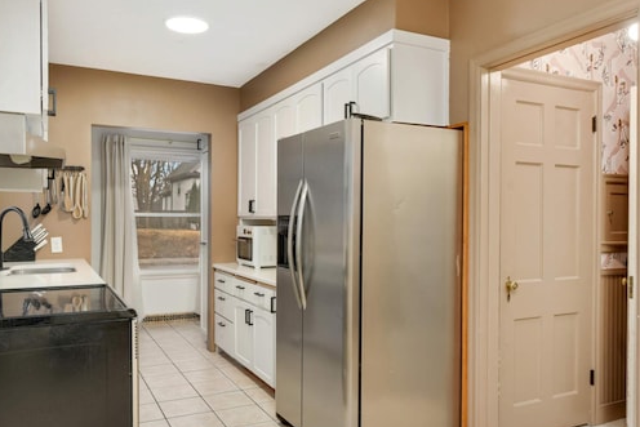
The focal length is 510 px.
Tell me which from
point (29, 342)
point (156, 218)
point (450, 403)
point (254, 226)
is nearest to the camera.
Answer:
point (29, 342)

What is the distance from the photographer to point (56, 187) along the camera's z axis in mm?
4104

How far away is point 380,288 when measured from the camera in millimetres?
2524

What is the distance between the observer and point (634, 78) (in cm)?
337

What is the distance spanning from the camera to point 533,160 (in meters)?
3.00

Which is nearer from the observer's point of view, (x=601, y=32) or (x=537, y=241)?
(x=601, y=32)

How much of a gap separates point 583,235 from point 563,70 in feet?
3.32

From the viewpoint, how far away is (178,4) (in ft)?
9.91

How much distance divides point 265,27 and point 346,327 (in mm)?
2063

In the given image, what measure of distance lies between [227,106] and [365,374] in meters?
3.15

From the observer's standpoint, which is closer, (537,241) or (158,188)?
(537,241)

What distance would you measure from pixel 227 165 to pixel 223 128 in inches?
14.0

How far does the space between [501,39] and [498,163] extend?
609mm

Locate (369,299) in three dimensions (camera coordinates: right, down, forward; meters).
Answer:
(0.24, 0.42, 2.50)

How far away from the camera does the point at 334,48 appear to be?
10.9ft

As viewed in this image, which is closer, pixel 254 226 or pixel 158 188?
pixel 254 226

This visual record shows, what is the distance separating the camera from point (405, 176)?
2586 millimetres

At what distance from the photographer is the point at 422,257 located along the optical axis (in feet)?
8.64

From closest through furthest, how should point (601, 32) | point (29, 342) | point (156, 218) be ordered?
point (29, 342), point (601, 32), point (156, 218)

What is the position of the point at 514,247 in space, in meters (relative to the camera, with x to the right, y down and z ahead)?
(1.08, 0.19, 2.93)

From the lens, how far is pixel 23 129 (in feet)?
6.48

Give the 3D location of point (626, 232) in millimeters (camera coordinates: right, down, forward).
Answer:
(1950, 125, 3365)

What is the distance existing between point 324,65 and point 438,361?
78.7 inches
